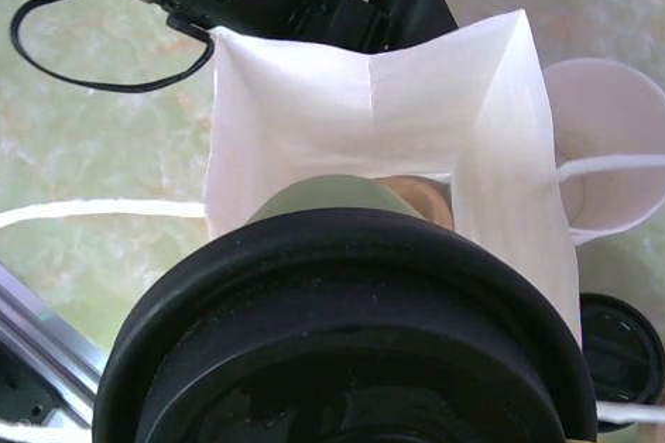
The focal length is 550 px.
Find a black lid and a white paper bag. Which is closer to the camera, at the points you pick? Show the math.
Black lid: at (621, 344), depth ≈ 33.9 cm
White paper bag: at (477, 74), depth ≈ 21.9 cm
Compare the depths: 21.9 < 33.9
Closer: white paper bag
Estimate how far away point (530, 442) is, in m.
0.080
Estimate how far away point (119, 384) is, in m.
0.088
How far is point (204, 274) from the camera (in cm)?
8.2
